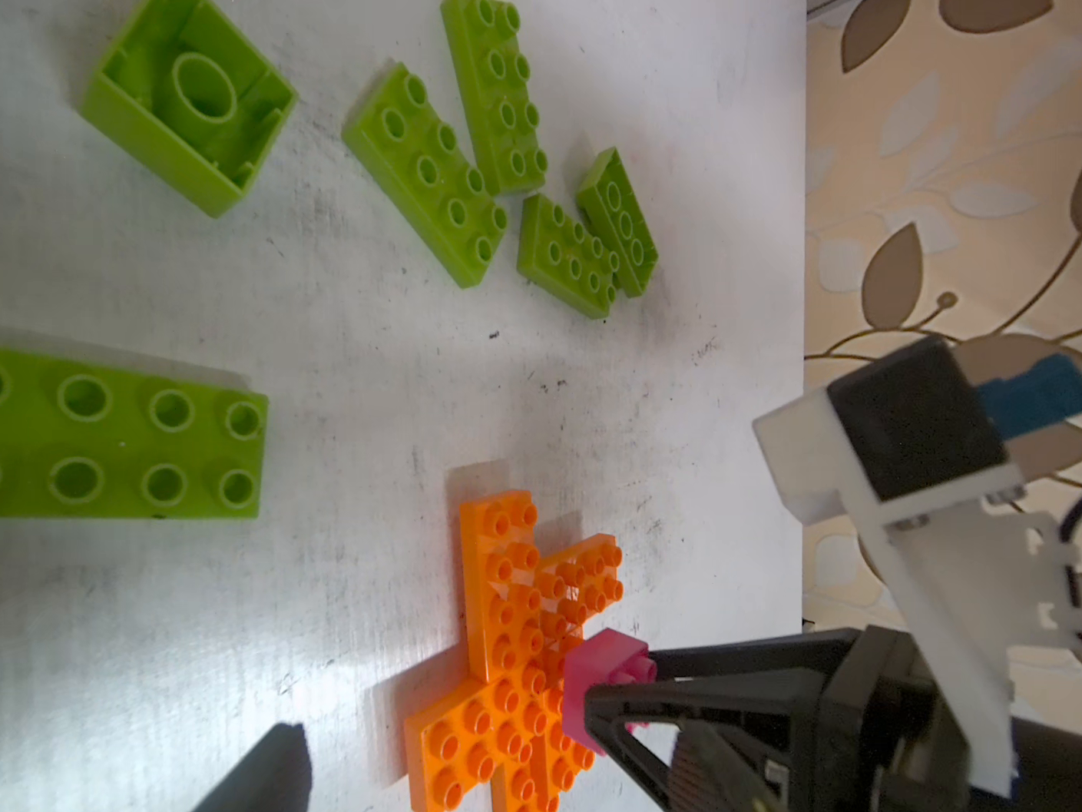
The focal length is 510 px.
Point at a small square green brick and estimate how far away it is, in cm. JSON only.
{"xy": [190, 97], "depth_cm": 11.6}
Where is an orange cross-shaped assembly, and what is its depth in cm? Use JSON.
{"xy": [491, 734], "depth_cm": 19.4}
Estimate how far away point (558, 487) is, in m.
0.248
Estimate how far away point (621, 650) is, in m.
0.205
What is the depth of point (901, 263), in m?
0.588
